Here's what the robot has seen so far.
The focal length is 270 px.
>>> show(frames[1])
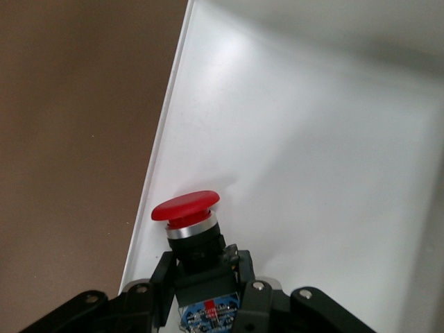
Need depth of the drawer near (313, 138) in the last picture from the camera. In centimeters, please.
19.4
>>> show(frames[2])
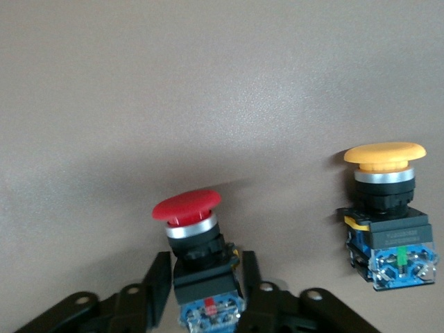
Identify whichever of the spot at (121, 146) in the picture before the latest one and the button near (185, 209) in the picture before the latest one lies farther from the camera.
spot at (121, 146) in the picture before the latest one
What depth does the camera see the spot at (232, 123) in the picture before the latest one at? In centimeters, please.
19.3
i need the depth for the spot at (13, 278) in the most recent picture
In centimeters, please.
17.1
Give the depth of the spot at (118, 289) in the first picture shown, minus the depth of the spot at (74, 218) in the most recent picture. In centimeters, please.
15.4
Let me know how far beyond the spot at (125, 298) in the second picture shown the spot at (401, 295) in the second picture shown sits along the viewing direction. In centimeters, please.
6.6
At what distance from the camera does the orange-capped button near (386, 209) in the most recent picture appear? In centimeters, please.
14.3
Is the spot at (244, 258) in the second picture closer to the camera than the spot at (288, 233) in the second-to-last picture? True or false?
True.
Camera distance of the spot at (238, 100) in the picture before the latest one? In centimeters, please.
19.2
